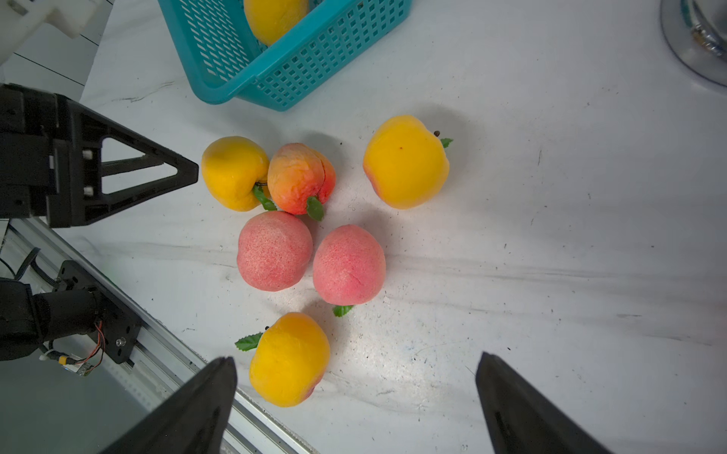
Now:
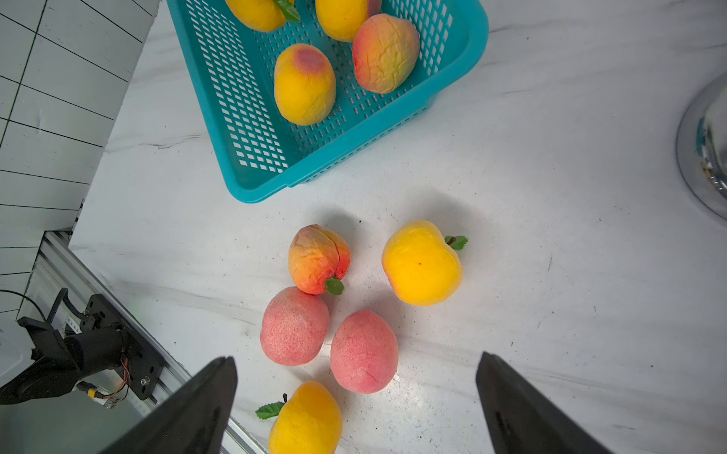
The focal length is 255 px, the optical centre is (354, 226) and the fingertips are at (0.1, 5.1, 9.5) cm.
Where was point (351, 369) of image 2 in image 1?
[334, 273]
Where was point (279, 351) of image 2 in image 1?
[256, 267]
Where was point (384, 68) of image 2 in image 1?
out of view
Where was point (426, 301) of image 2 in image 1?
[411, 198]
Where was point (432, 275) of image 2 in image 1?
[415, 159]
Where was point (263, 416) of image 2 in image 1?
[243, 347]
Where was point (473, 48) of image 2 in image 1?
out of view
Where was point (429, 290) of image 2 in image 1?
[412, 177]
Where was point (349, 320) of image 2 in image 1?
[332, 232]
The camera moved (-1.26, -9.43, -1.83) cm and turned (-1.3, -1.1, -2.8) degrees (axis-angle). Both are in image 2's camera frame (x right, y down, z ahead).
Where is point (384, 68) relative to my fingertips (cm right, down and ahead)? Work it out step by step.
Same point in image 1: out of view, so can't triangulate
Depth ≈ 26.3 cm
Right of the camera ≈ 3.1 cm
Down from the camera ≈ -15.3 cm
Offset = (right, down, depth) − fingertips = (3.1, -15.3, 26.3) − (0.1, 5.1, 9.5) = (3.0, -20.4, 16.8) cm
Would the fingertips close on that exact spot? no
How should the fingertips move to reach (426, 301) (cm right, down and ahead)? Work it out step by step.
Same point in image 1: (411, 198)
Lens distortion: small
Corrected for the turn = (411, 198) rotated by (1.3, 1.1, 2.8) degrees = (418, 195)
Disparity in y = 195 − 301 = -106 px
Pixels from centre = 195 − 226 = -31 px
Depth = (focal length × move down − pixels from centre × move ahead) ÷ disparity = (255 × (-9.43) − (-31) × (-1.83)) ÷ (-106) = (-2404.65 − 56.73) ÷ (-106) = -2461.38 ÷ (-106) = 23.2 cm
Right of the camera ≈ 6.6 cm
Down from the camera ≈ 6.4 cm
Offset = (right, down, depth) − fingertips = (6.6, 6.4, 23.2) − (0.1, 5.1, 9.5) = (6.5, 1.3, 13.7) cm
Would the fingertips close on that exact spot? no
